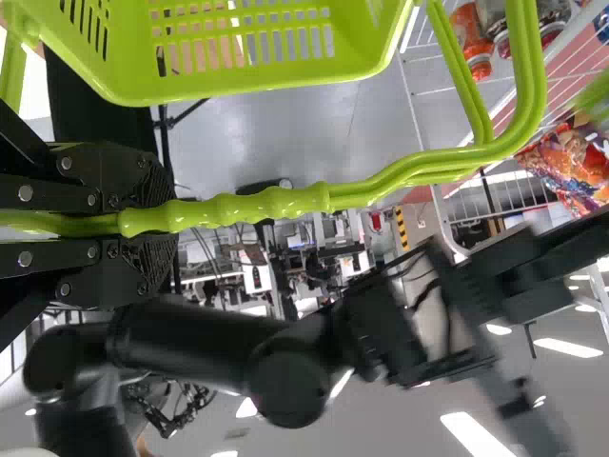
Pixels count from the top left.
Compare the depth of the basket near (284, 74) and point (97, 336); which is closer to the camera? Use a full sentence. Between point (97, 336) and the basket near (284, 74), the nearer to the camera turns out to be the basket near (284, 74).
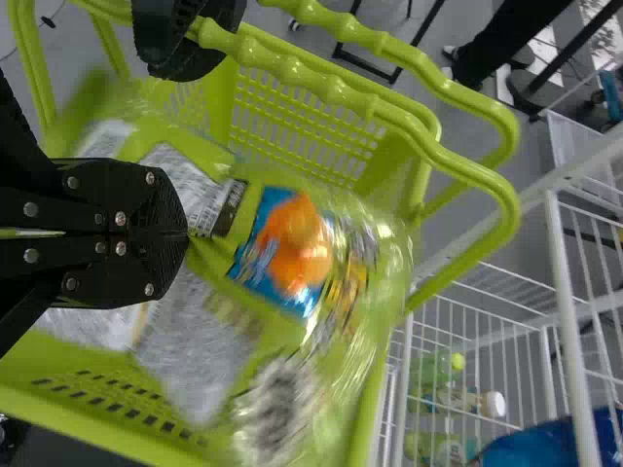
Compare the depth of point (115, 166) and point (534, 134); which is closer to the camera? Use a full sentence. Between point (534, 134) and point (115, 166), the nearer to the camera turns out to be point (115, 166).
